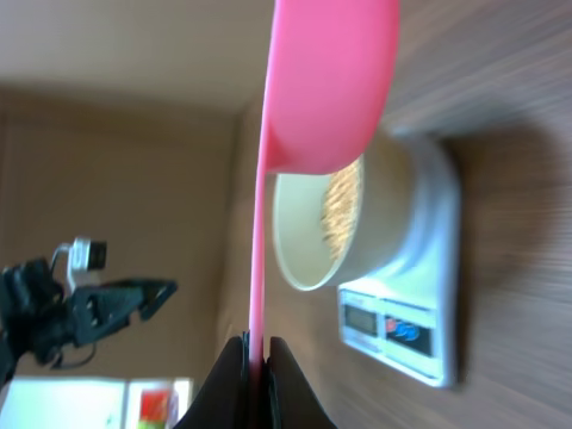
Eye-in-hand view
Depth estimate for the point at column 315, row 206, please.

43.2 cm.

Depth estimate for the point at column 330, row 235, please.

40.9 cm.

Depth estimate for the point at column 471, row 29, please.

33.0 cm.

